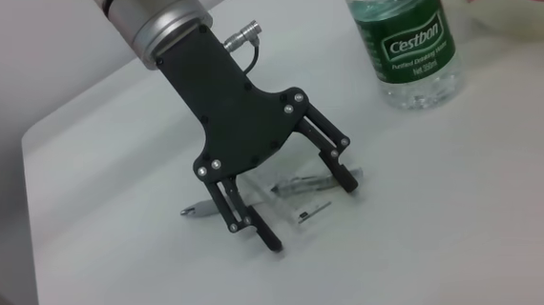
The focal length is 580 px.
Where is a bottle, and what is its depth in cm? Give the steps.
Location: (407, 22)
Opposite edges: (356, 24), (440, 0)
Size in the image = √((440 − 356)² + (24 − 0)²) = 87 px
Actual size ≈ 5.7 cm
Distance = focal length × actual size ÷ size in the image = 580 × 5.7 ÷ 87 = 38.0 cm
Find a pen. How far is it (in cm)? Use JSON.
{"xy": [309, 182], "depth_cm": 42.1}
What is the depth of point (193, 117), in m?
0.59
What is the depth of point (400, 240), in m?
0.35
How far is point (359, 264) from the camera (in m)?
0.35
